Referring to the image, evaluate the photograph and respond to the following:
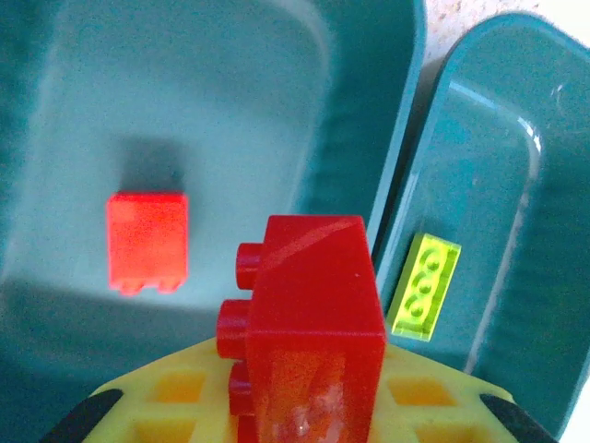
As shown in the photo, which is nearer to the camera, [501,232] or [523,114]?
[523,114]

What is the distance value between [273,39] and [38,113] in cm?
11.9

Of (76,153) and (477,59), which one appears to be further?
(477,59)

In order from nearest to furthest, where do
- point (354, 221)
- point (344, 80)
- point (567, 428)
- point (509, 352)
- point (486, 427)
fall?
point (486, 427) → point (354, 221) → point (344, 80) → point (567, 428) → point (509, 352)

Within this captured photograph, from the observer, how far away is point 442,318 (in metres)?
0.255

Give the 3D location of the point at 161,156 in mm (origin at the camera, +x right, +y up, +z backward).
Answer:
(-67, 33, -181)

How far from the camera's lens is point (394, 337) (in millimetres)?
242

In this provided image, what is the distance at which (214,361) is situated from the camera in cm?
7.3

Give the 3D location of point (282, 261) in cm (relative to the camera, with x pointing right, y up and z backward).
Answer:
(-0.2, -0.7, -6.5)

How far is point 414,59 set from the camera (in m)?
0.150

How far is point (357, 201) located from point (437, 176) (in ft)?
0.332

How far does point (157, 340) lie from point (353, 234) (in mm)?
159

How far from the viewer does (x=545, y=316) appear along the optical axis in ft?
0.786

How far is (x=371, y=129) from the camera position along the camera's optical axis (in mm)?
165

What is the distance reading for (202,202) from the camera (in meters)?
0.190

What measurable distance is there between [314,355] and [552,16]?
32.1 cm

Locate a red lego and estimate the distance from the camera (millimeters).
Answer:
(309,305), 55 millimeters

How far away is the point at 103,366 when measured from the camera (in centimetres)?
18.4
